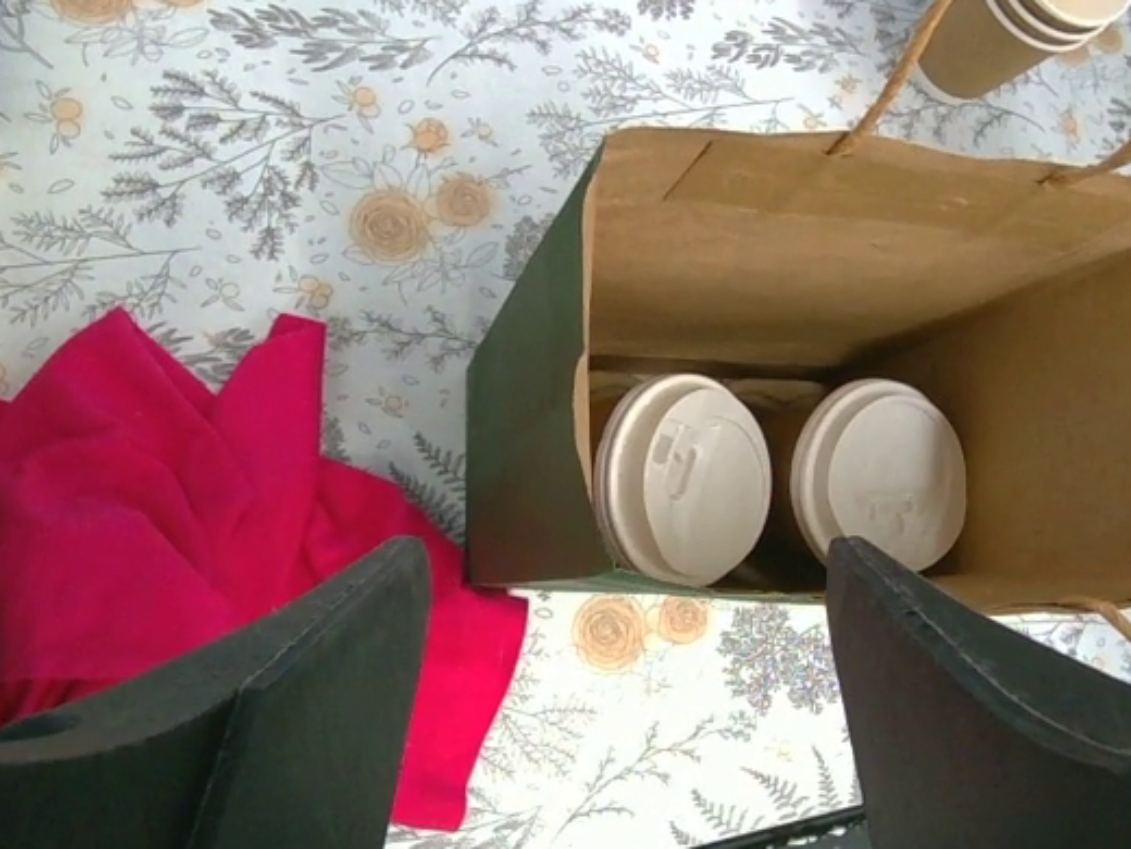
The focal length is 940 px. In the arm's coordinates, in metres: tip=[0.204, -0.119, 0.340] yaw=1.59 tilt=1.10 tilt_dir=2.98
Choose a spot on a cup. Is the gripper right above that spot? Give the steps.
Cup: pixel (684, 449)
Going straight down, the gripper lands at: (415, 590)
Offset right in the picture ≈ 0.089 m
Offset up in the picture ≈ 0.053 m
Picture right, in the arm's axes = (cos(yaw), sin(yaw)) = (cos(1.59), sin(1.59)) = (-0.019, 1.000)
Picture up, in the arm's axes = (-sin(yaw), cos(yaw)) = (-1.000, -0.019)
Move = offset right × picture right + offset up × picture up = 0.089 × (-0.019, 1.000) + 0.053 × (-1.000, -0.019) = (-0.055, 0.088) m
Goal = tip + move = (0.204, -0.119) + (-0.055, 0.088) = (0.149, -0.031) m
Distance to move = √((-0.055)² + 0.088²) = 0.104 m
Lined up (within 0.02 m)? 0.104 ≥ 0.02, so no
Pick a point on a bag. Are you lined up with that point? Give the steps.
Bag: pixel (829, 257)
Going straight down, the gripper lands at: (415, 590)
Offset right in the picture ≈ 0.120 m
Offset up in the picture ≈ 0.114 m
Picture right, in the arm's axes = (cos(yaw), sin(yaw)) = (cos(1.59), sin(1.59)) = (-0.019, 1.000)
Picture up, in the arm's axes = (-sin(yaw), cos(yaw)) = (-1.000, -0.019)
Move = offset right × picture right + offset up × picture up = 0.120 × (-0.019, 1.000) + 0.114 × (-1.000, -0.019) = (-0.116, 0.118) m
Goal = tip + move = (0.204, -0.119) + (-0.116, 0.118) = (0.088, -0.001) m
Distance to move = √((-0.116)² + 0.118²) = 0.165 m
Lined up (within 0.02 m)? 0.165 ≥ 0.02, so no
